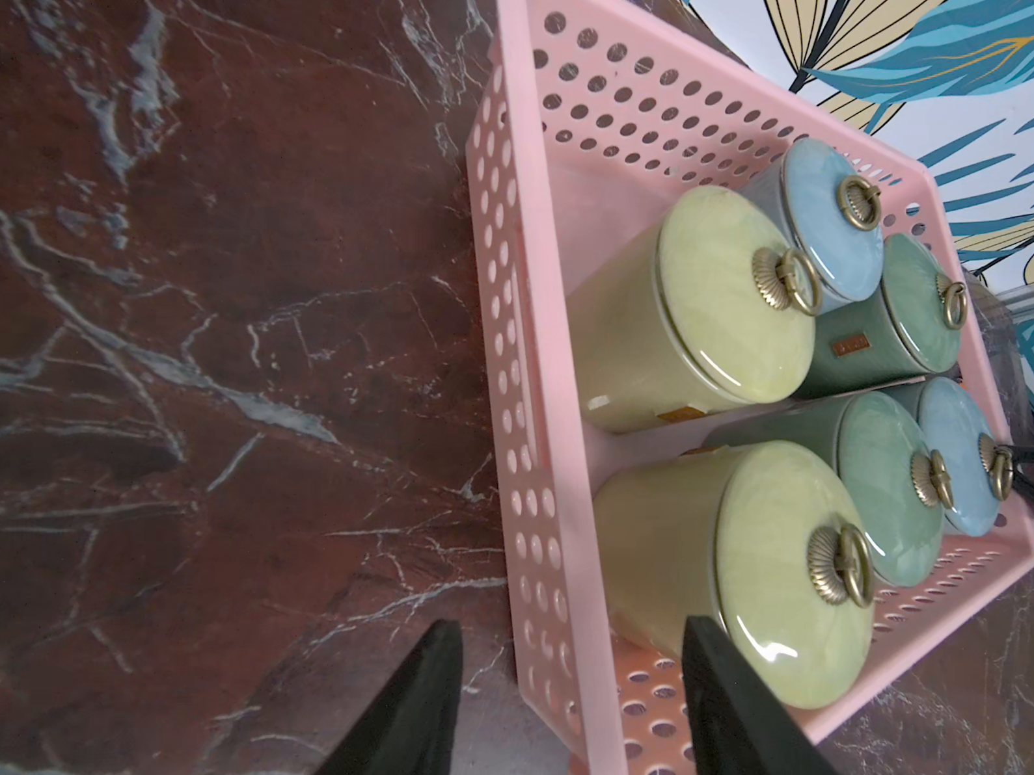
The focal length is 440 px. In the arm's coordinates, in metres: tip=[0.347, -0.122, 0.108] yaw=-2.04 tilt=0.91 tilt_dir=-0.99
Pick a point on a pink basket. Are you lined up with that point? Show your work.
Pink basket: at (618, 115)
Spot straight below the gripper: (441, 587)
Offset right in the picture ≈ 0.055 m
Offset up in the picture ≈ 0.203 m
Picture right, in the arm's axes = (cos(yaw), sin(yaw)) = (cos(-2.04), sin(-2.04)) = (-0.452, -0.892)
Picture up, in the arm's axes = (-sin(yaw), cos(yaw)) = (0.892, -0.452)
Move = offset right * picture right + offset up * picture up = 0.055 * (-0.452, -0.892) + 0.203 * (0.892, -0.452) = (0.156, -0.141) m
New position = tip + move = (0.347, -0.122) + (0.156, -0.141) = (0.503, -0.263) m
Length of the move = sqrt(0.156^2 + (-0.141)^2) = 0.210 m
Lined up (within 0.02 m)? 0.210 >= 0.02, so no
